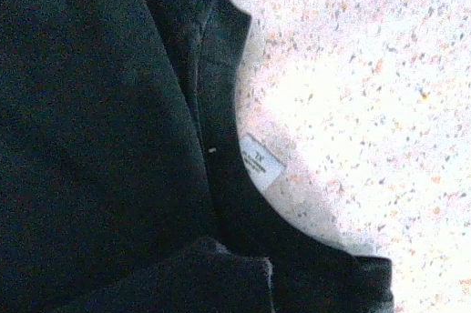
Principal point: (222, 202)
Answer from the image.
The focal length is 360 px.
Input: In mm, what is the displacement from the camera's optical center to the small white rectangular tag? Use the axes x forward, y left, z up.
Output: (204, -22, 24)
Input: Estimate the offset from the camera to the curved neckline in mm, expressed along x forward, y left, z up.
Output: (207, -5, -3)
